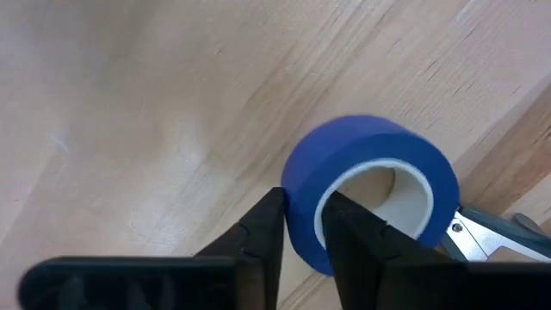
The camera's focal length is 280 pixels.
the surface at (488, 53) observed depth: 10.9 centimetres.
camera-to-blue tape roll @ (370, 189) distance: 12.6 centimetres.
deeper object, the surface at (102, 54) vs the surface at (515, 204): The surface at (515, 204).
